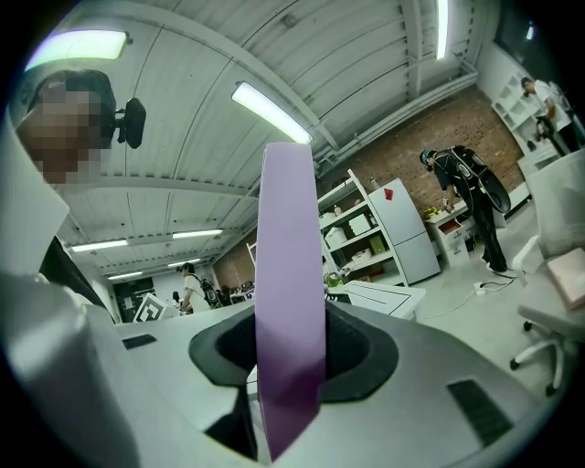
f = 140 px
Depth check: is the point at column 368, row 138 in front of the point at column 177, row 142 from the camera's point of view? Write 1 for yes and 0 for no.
0

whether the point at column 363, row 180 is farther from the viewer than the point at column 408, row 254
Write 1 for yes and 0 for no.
1

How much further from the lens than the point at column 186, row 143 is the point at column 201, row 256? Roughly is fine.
3.6 m

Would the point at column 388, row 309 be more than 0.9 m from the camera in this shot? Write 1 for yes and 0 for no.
0

